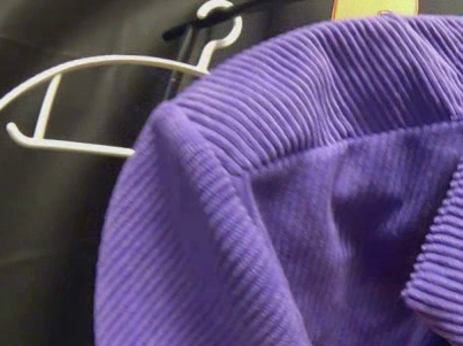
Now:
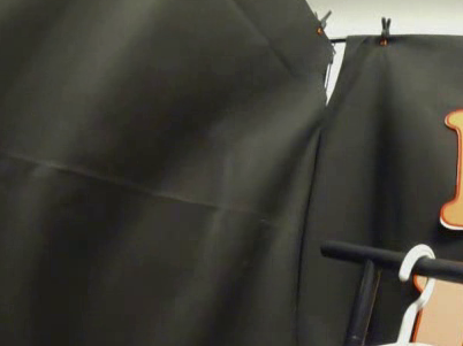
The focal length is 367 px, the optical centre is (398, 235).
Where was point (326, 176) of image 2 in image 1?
hidden
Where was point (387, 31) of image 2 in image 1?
out of view
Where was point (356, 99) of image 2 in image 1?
out of view
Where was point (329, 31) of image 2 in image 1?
out of view
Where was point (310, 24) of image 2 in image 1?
out of view
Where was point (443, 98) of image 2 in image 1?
out of view
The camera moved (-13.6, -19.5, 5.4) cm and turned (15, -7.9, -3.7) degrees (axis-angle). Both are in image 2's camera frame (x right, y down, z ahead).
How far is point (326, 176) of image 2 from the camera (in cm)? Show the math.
In image 1: hidden, so can't triangulate
Depth by eye ≈ 80.8 cm
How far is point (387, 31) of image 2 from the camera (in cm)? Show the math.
In image 1: out of view, so can't triangulate
Depth by eye ≈ 91.1 cm
